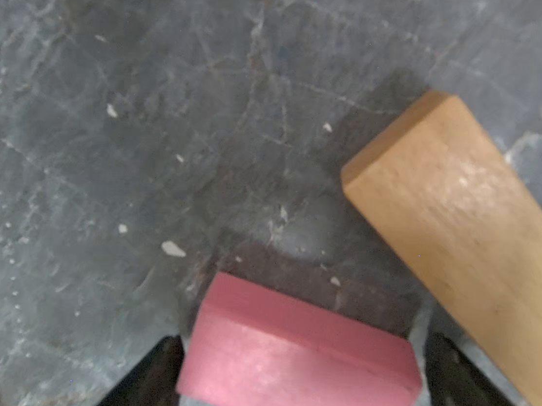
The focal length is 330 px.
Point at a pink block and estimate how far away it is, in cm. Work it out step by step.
Position in the image: (283, 361)
Edges: (193, 330), (412, 404)
Apparent span = √((412 - 193)² + (404 - 330)²) = 231 px
Physical span ≈ 6.0 cm
Depth = focal length · physical span / apparent span = 330 · 6.0 / 231 = 8.6 cm
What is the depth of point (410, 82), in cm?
7.9
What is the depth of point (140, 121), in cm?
8.4
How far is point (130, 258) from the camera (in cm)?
9.5
